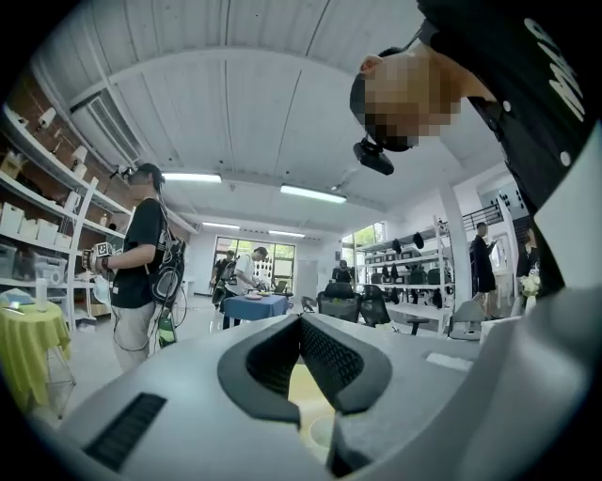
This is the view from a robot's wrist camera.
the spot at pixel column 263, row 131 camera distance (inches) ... 63.4
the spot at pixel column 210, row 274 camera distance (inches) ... 201.2
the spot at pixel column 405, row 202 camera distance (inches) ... 117.4
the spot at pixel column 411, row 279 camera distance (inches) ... 86.4
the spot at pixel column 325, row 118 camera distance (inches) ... 55.5
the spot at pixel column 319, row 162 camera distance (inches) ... 85.8
